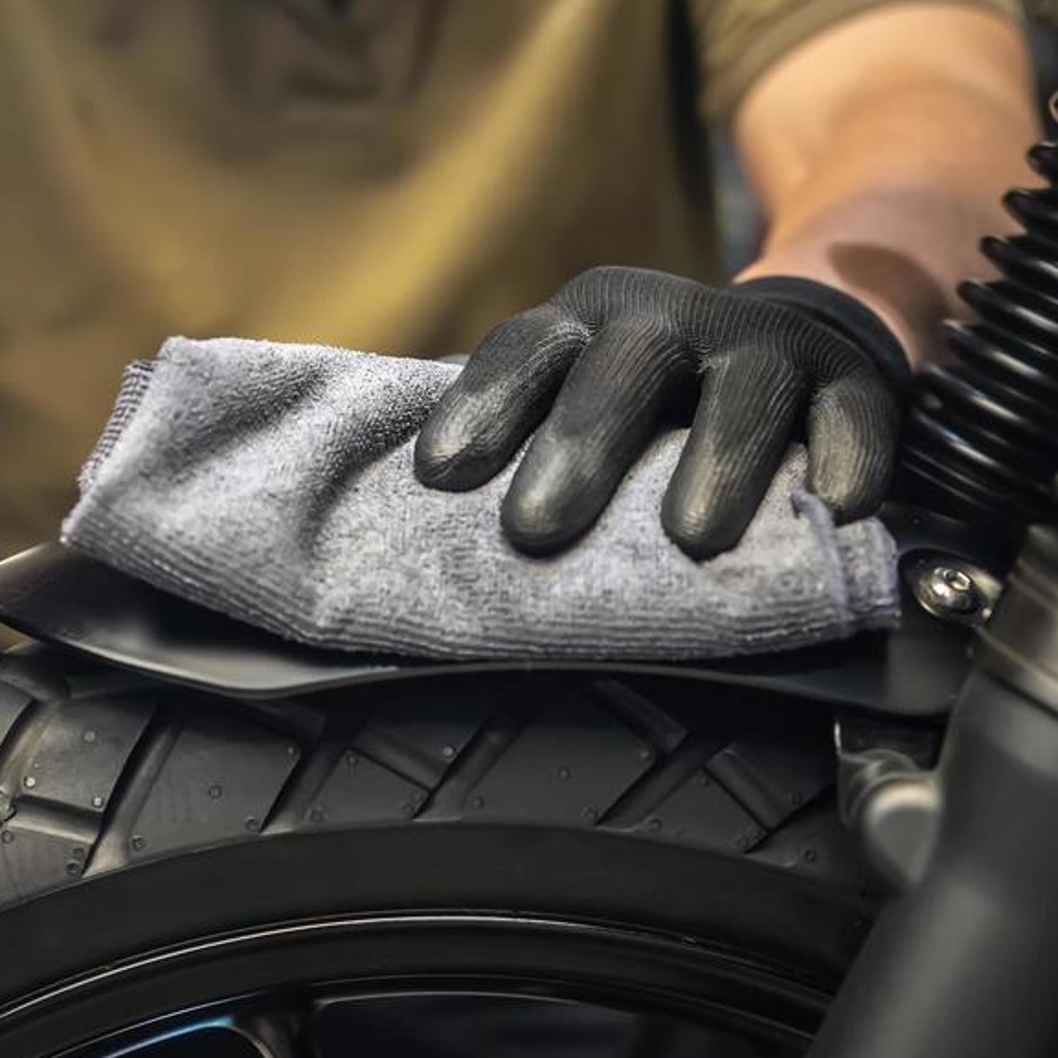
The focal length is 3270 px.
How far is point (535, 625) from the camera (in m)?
0.949
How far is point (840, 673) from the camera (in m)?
0.955
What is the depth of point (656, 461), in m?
0.979
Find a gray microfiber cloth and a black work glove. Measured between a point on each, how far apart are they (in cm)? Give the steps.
Gray microfiber cloth: pixel (419, 557), depth ≈ 95.8 cm
Black work glove: pixel (651, 386), depth ≈ 98.7 cm
Offset across the image ≈ 8.7 cm
Depth offset = 98.7 - 95.8 = 2.9 cm
Total distance = √(offset across the image² + depth offset²) = √(8.7² + 2.9²) = 9.2 cm
